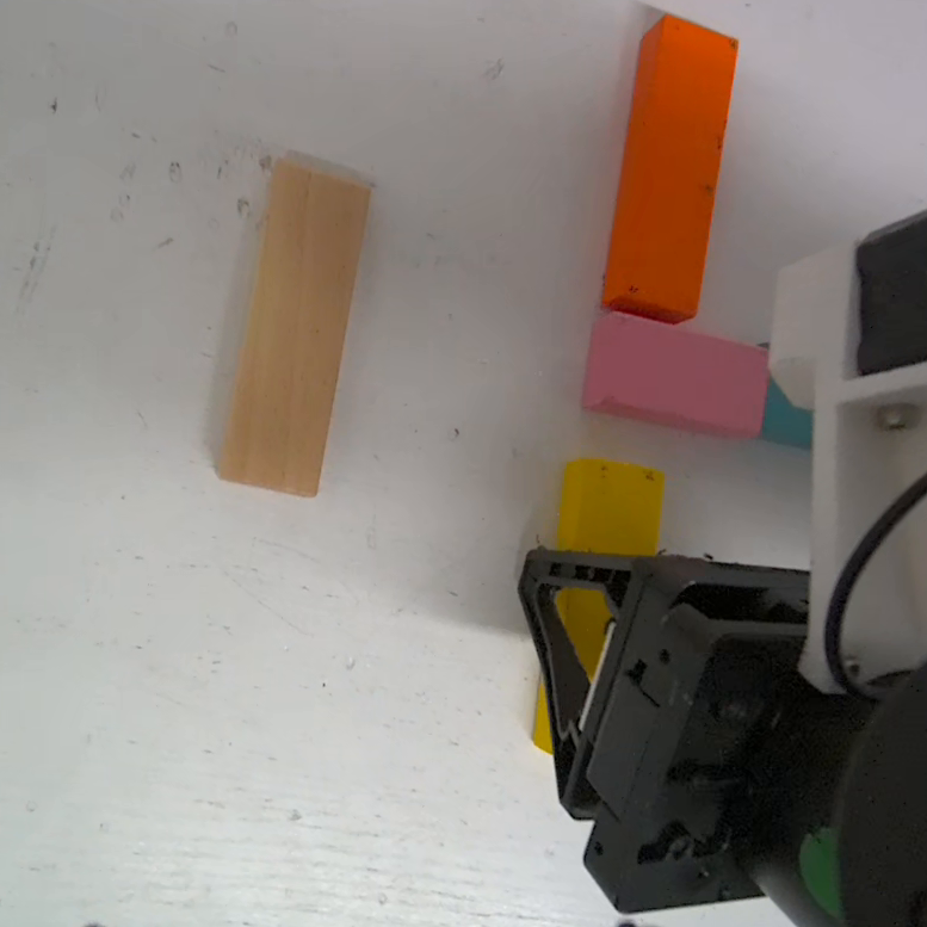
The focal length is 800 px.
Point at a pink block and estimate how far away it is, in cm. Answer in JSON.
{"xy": [672, 376], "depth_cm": 25.8}
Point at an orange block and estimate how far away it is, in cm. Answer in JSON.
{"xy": [680, 103], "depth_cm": 25.9}
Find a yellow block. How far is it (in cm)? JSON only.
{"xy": [609, 506], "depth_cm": 25.4}
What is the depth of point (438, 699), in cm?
25.7
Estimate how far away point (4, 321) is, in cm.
22.5
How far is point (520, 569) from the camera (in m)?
0.26
